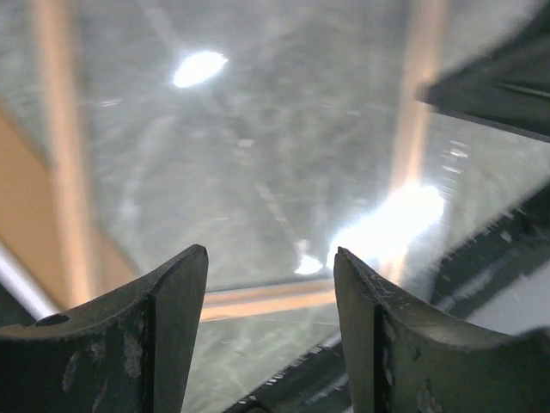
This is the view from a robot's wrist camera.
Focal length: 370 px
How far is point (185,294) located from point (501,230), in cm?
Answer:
48.5 centimetres.
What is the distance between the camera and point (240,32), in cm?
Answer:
31.6 centimetres.
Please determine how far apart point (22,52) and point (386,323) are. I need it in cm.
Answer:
32.3 centimetres.
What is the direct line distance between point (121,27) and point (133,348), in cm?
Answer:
28.7 centimetres.
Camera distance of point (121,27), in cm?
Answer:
29.1 centimetres.
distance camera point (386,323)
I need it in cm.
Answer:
7.5 centimetres.
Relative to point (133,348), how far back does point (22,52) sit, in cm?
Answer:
20.1 centimetres.
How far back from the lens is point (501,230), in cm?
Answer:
47.6 centimetres.
